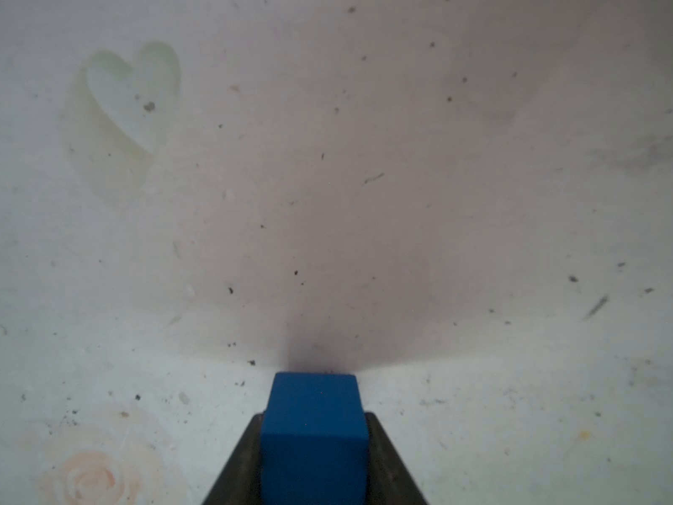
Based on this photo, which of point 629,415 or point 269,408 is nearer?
point 269,408

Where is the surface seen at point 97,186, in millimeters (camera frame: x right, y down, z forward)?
(-89, -23, 99)

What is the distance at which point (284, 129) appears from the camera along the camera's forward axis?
100 mm

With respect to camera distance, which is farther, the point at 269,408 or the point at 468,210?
the point at 468,210

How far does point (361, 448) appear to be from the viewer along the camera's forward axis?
74mm

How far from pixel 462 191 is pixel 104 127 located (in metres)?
0.129

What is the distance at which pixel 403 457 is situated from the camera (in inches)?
4.64

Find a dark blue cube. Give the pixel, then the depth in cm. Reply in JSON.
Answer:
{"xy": [313, 398], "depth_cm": 8.9}

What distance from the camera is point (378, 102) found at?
0.329 feet

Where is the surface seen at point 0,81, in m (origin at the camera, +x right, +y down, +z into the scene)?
(-0.118, -0.057, 0.093)

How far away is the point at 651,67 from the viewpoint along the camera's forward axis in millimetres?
103

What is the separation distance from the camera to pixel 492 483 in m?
0.121

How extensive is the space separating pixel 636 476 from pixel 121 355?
0.715 ft

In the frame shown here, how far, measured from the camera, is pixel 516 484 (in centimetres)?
12.2

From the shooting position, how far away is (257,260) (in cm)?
10.5

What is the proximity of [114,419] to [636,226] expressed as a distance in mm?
214

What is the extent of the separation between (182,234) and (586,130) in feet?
0.476
